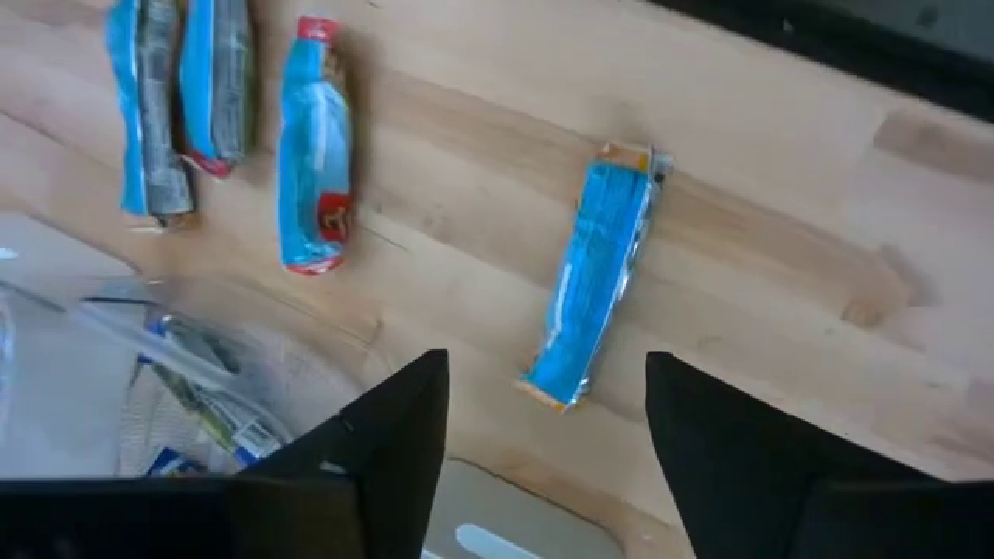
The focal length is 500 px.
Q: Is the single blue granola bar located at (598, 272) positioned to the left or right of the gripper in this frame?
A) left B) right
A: B
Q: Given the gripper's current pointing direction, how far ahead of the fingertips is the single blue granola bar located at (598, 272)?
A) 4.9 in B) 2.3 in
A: A
